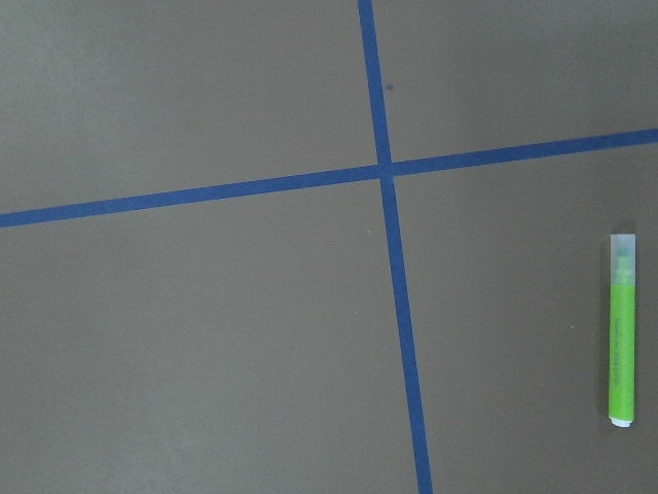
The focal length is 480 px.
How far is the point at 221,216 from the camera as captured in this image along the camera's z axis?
35.4cm

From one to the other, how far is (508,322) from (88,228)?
31.8 centimetres

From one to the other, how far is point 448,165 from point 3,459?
1.325 ft

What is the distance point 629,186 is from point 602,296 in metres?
0.08

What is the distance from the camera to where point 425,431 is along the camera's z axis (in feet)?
1.15

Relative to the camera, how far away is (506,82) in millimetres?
344

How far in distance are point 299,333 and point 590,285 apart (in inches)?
8.41

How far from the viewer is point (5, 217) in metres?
0.36

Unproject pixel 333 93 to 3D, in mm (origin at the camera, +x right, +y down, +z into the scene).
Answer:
(3, -114, 349)

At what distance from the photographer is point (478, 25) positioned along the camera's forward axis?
0.34 metres

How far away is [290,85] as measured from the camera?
13.80 inches

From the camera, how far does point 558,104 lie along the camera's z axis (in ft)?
1.12

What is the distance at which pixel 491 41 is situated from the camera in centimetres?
34.4

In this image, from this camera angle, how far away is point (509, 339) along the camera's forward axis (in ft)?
1.14

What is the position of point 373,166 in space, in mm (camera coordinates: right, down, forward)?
(33, -61, 349)

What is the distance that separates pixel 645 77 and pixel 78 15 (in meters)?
0.42

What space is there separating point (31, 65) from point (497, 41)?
34.6cm

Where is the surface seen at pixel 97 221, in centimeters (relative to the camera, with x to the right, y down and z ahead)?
(-17.4, -2.0, 35.8)
